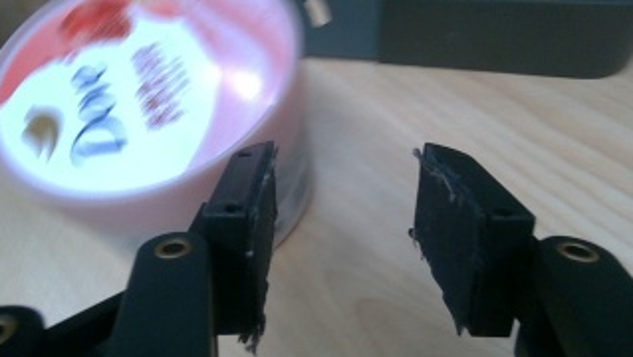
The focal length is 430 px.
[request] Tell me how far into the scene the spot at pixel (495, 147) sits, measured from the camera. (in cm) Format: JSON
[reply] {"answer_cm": 18.3}
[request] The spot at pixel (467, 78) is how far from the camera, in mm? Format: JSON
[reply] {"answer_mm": 202}
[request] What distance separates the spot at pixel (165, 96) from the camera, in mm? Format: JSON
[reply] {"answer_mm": 114}
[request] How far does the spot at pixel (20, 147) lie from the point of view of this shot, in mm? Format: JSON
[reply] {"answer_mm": 107}
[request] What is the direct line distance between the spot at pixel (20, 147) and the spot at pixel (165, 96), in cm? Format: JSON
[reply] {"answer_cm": 3.9}
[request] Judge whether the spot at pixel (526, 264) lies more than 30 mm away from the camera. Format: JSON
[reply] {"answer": true}
